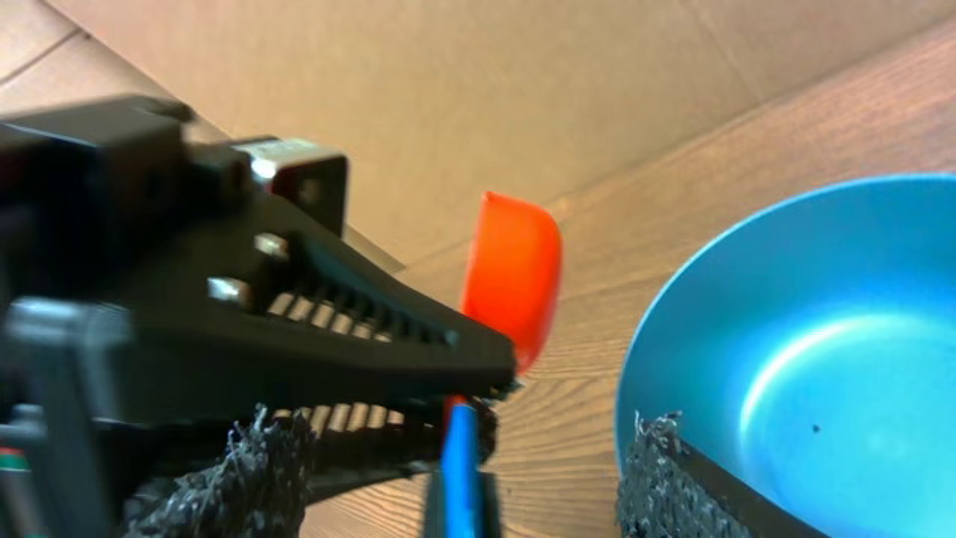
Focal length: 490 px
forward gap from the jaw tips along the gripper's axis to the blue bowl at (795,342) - 5.0 inches
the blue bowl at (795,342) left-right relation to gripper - right
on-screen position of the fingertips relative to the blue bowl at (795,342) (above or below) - below
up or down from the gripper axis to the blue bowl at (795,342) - down
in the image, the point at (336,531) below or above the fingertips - below
